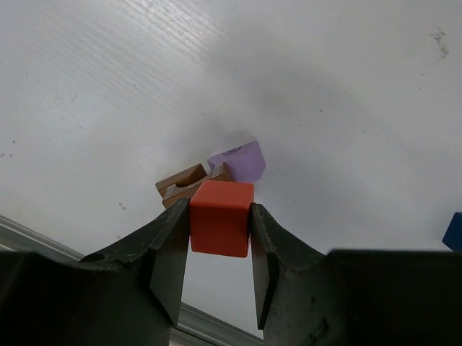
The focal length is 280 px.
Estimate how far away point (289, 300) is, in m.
0.05
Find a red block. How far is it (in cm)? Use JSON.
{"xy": [220, 203], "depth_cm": 13.5}
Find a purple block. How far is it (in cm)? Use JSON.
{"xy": [244, 161], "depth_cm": 25.8}
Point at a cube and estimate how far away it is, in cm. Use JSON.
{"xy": [452, 237], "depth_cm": 31.5}
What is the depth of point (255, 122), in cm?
26.8
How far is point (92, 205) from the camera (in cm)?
29.9
